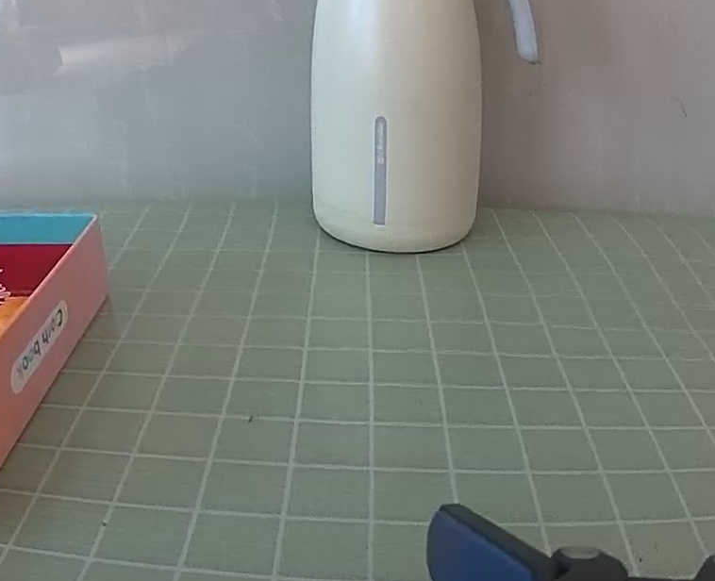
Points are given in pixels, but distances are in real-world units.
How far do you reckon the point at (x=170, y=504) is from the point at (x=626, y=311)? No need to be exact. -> About 0.32 m
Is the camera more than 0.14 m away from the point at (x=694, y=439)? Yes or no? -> Yes
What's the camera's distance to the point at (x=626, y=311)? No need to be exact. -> About 0.45 m
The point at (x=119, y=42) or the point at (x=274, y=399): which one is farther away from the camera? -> The point at (x=119, y=42)
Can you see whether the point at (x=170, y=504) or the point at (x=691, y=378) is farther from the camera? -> The point at (x=691, y=378)
